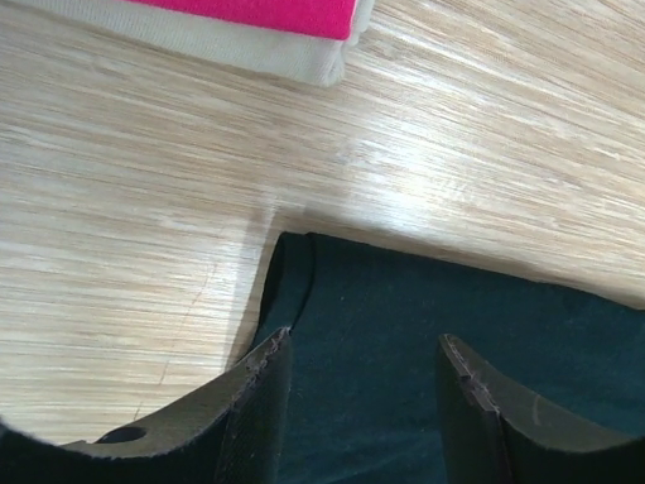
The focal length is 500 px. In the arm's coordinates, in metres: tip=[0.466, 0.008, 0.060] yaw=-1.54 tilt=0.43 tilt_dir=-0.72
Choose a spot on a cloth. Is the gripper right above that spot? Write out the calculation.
Cloth: at (298, 58)
Spot straight below the gripper: (340, 283)
Error right in the image ≈ -0.011 m
Error up in the image ≈ 0.074 m
Image right, in the arm's axes = (cos(yaw), sin(yaw)) = (cos(-1.54), sin(-1.54)) = (0.031, -1.000)
Image up, in the arm's axes = (-sin(yaw), cos(yaw)) = (1.000, 0.031)
Move = error right × image right + error up × image up = -0.011 × (0.031, -1.000) + 0.074 × (1.000, 0.031) = (0.074, 0.013) m
Target = tip + move = (0.466, 0.008) + (0.074, 0.013) = (0.540, 0.021) m
Distance to move = √(0.074² + 0.013²) = 0.075 m
Lined up (within 0.02 m)? 0.075 ≥ 0.02, so no
